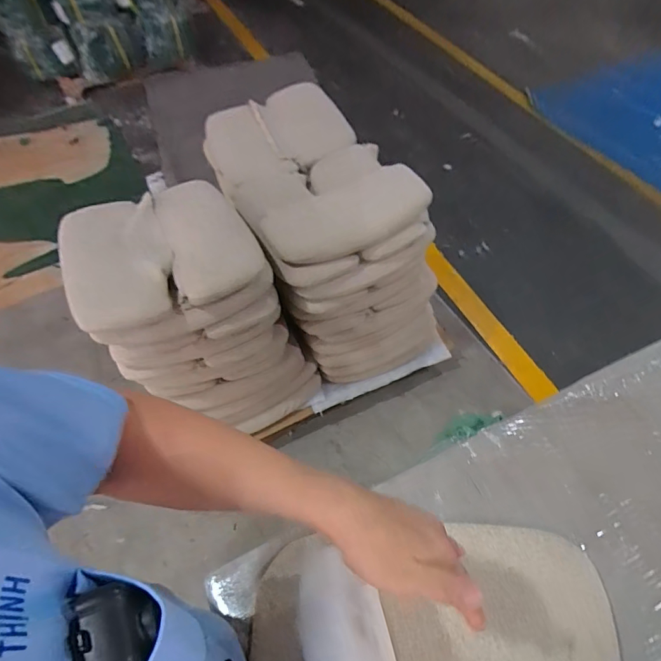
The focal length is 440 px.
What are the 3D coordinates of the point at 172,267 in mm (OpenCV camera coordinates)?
(-369, -139, 1103)

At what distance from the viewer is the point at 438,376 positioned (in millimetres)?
1692

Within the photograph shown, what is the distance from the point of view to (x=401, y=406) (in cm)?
155.5

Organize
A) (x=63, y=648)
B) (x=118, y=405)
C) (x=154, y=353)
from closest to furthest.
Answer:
(x=63, y=648) → (x=118, y=405) → (x=154, y=353)

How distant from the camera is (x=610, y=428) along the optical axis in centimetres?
66.2

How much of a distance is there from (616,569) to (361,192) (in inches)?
41.23

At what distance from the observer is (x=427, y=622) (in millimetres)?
515

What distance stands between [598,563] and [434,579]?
39.9 centimetres

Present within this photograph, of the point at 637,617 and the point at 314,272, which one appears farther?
the point at 314,272

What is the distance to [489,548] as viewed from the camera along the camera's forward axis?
1.829 ft

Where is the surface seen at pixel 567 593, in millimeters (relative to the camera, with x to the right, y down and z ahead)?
(314, 348, 510)

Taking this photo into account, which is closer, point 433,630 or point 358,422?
point 433,630

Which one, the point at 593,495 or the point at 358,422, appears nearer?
the point at 593,495

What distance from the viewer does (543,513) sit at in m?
0.599

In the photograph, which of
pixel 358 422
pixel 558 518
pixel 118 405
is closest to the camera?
pixel 118 405

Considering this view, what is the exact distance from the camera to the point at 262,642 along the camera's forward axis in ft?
1.697

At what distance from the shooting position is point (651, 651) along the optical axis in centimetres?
46.5

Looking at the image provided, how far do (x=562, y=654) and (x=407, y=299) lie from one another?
41.63 inches

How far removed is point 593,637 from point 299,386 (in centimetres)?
107.7

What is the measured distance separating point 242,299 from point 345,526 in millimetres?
835

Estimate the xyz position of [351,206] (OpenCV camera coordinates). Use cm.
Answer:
(6.1, -32.0, 123.2)

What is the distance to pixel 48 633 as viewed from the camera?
0.188 metres

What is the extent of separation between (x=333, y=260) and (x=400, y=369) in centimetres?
54.9
